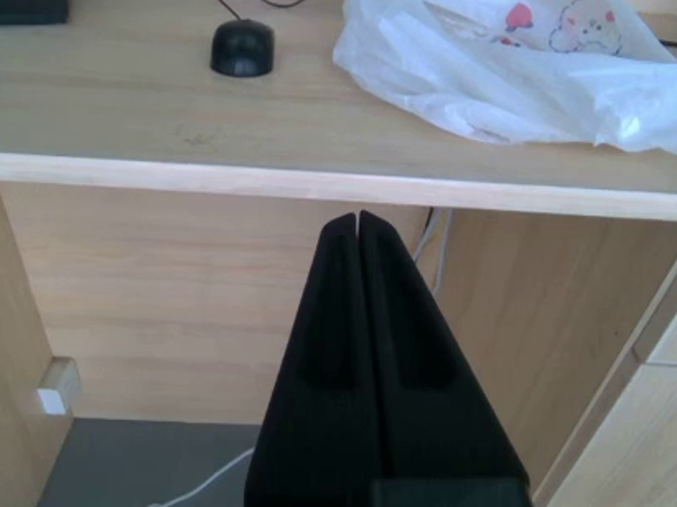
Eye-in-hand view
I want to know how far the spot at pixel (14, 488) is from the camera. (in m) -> I'd estimate 0.955 m.
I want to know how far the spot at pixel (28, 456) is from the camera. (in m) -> I'd estimate 1.001 m.
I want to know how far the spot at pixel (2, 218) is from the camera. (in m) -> I'd estimate 0.857 m.
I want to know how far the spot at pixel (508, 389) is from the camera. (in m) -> I'd estimate 0.634 m.
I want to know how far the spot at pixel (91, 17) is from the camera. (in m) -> I'd estimate 0.513 m.
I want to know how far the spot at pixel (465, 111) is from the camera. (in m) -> I'd estimate 0.346 m.
